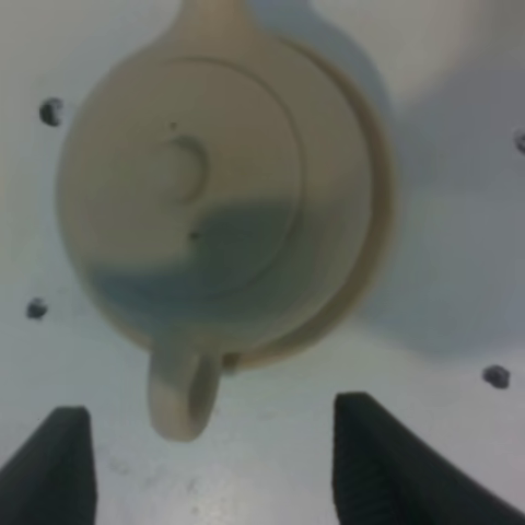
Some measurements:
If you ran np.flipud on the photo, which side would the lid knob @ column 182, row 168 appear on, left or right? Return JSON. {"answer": "left"}
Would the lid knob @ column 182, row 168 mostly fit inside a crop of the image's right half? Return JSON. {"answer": "no"}
